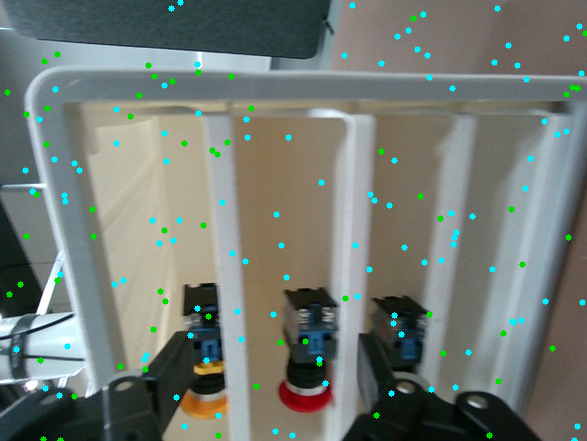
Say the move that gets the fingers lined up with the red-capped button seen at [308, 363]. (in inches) Along its own axes, the gripper should go toward the red-capped button seen at [308, 363] by 0.7 in right and 1.5 in down.
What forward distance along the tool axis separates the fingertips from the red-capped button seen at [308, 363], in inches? The approach-axis offset between the TCP and the red-capped button seen at [308, 363] is 2.8 in.
